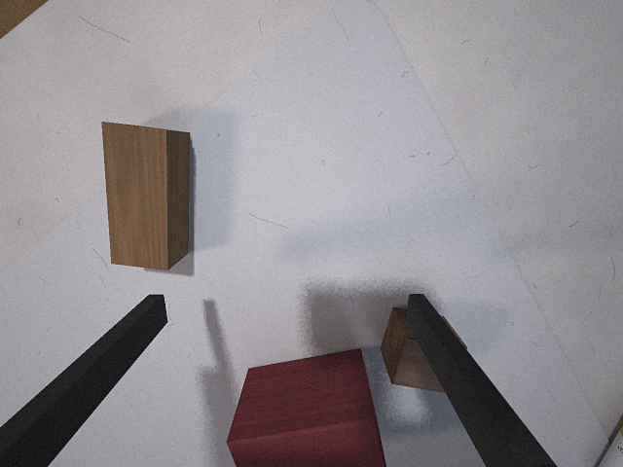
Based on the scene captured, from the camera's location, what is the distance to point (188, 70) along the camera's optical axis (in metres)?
0.14

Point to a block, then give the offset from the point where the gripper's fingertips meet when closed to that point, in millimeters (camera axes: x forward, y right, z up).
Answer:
[408, 355], offset (23, 57, -29)

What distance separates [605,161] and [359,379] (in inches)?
6.47

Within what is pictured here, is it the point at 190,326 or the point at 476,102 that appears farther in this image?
the point at 190,326

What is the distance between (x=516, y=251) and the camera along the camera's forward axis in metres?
0.16

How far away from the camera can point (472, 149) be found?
14.6cm

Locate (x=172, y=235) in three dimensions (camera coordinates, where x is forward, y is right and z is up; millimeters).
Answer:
(140, -65, -1)

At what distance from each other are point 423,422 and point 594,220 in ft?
0.51

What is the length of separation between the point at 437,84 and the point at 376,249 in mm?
84

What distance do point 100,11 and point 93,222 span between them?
99 millimetres

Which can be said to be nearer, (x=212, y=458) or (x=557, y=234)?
(x=557, y=234)

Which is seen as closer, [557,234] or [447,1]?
[447,1]

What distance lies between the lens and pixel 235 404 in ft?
0.63

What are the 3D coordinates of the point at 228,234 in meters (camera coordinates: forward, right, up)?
(0.159, -0.044, -0.001)

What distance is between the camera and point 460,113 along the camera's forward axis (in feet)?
0.46

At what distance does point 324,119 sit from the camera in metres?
0.14

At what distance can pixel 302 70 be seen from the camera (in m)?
0.14

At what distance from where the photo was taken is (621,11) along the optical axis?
0.423 ft
